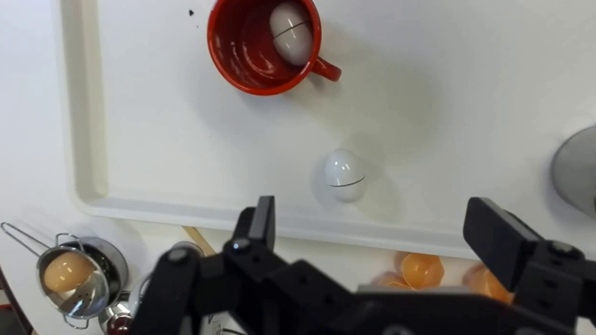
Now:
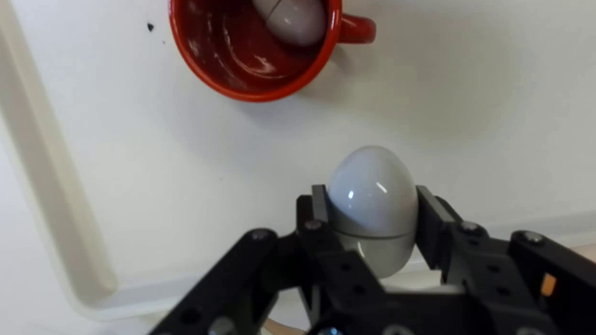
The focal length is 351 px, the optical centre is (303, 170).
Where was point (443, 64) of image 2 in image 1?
[389, 105]
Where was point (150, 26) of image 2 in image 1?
[191, 12]
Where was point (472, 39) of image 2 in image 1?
[413, 94]
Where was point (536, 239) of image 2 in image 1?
on the gripper
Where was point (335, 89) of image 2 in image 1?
[310, 99]
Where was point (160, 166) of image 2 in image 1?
[168, 114]
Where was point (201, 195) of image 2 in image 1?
[193, 145]
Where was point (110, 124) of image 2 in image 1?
[141, 72]
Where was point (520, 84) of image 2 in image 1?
[436, 135]
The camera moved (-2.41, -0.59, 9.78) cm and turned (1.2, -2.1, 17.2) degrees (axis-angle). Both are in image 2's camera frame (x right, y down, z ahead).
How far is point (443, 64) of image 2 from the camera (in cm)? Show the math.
Match in image 1: (389, 105)
Lens distortion: small
Without the rotation = (389, 105) rotated by (-1.2, 2.1, -17.2) degrees = (380, 87)
Parallax in x = 380 − 443 = -63 px
Pixels from centre = 380 − 303 = 77 px
Depth = (focal length × move right − pixels from centre × move ahead) / parallax = (351 × (-2.41) − 77 × 9.78) / (-63) = (-845.91 − 753.06) / (-63) = -1598.97 / (-63) = 25.4 cm
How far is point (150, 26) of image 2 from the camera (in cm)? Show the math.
Match in image 1: (191, 12)
Lens distortion: small
Without the rotation = (191, 12) rotated by (-1.2, 2.1, -17.2) degrees = (166, 60)
Parallax in y = 60 − 26 = 34 px
Pixels from centre = 60 − 170 = -110 px
Depth = (focal length × move down − pixels from centre × move ahead) / parallax = (351 × (-0.59) − (-110) × 9.78) / 34 = (-207.09 − (-1075.8)) / 34 = 868.71 / 34 = 25.6 cm
